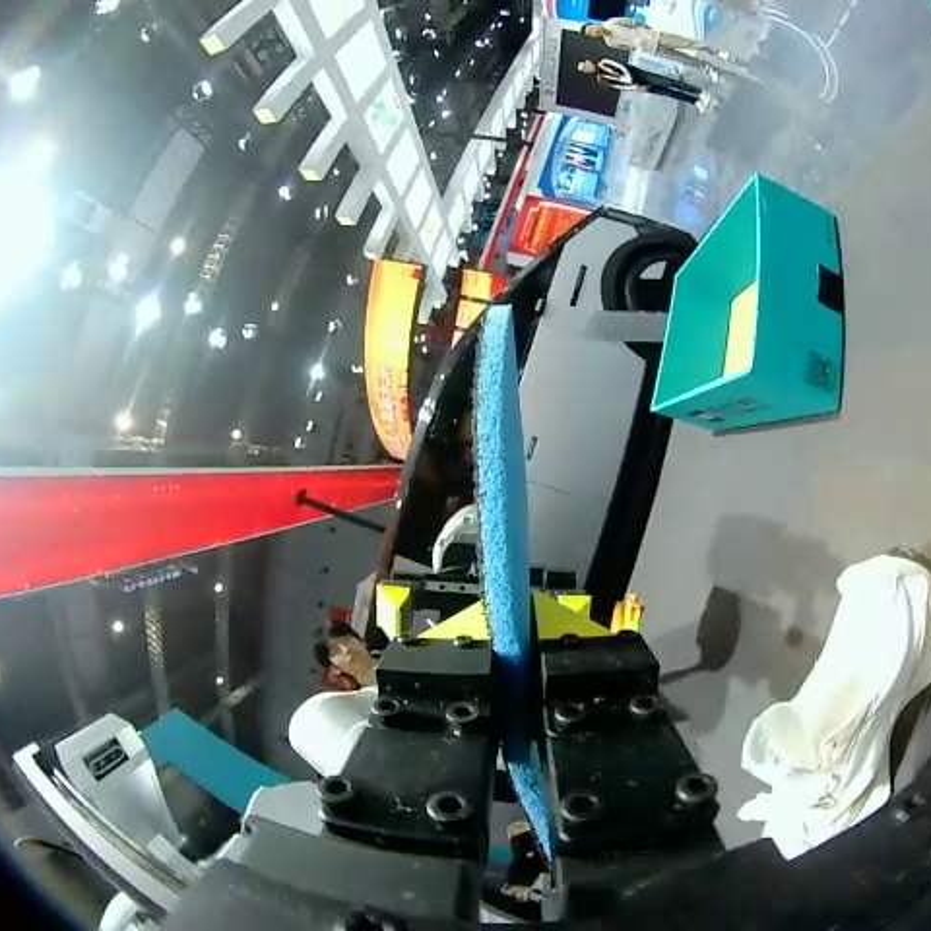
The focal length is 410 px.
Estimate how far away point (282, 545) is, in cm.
650.6
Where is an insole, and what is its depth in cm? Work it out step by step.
Pixel: (503, 545)
Edge pixels: (484, 592), (530, 589)
Span in pixels = sqrt((530 - 484)^2 + (592 - 589)^2) = 46 px
Real span: about 1.1 cm
Depth = focal length * real span / span in pixels = 410 * 1.1 / 46 = 9.8 cm
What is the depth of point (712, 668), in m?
0.49
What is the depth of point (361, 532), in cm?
681.4
